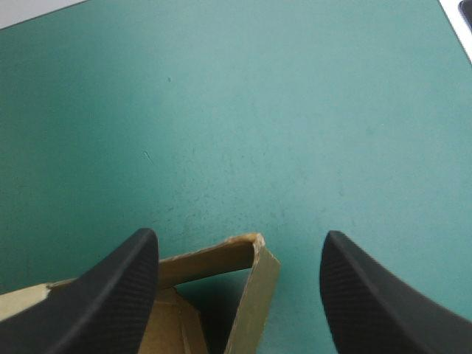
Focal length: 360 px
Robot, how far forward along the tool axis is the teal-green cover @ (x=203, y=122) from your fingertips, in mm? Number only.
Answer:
283
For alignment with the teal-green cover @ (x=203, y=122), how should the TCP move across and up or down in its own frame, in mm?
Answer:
36 to the left / 29 down
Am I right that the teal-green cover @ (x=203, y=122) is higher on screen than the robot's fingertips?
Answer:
yes
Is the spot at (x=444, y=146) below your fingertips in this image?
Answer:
no
